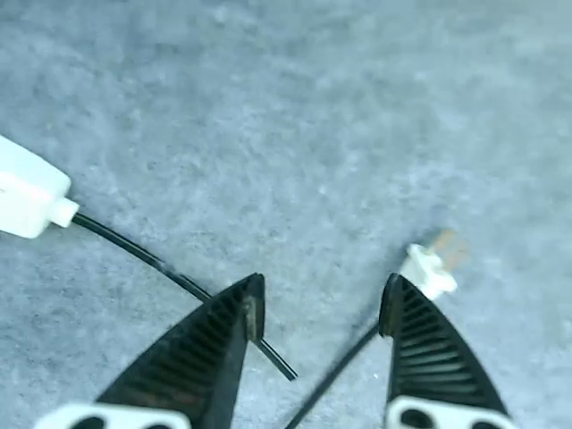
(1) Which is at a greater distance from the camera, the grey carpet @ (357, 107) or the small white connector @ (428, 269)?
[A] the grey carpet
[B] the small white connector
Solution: B
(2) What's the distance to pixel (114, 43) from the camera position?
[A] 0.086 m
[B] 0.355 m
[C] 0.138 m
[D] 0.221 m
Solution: C
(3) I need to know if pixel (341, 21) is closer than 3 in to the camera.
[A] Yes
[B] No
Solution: B
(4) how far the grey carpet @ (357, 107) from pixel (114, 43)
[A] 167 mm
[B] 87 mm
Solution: B
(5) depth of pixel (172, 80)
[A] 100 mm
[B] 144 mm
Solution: B
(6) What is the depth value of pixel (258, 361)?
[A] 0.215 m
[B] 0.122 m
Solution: A
